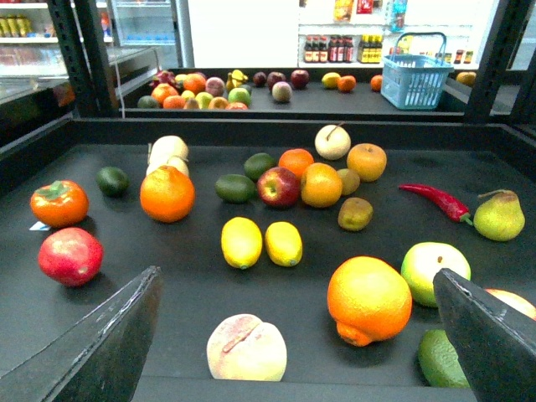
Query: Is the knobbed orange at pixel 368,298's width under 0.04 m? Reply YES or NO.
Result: NO.
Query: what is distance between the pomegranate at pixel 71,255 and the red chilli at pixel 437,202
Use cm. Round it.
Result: 66
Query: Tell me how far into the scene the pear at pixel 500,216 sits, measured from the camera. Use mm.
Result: 566
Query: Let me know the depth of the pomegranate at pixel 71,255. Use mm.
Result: 451
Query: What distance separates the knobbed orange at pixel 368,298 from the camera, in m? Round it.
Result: 0.37
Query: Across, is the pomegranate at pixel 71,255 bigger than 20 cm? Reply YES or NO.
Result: NO.
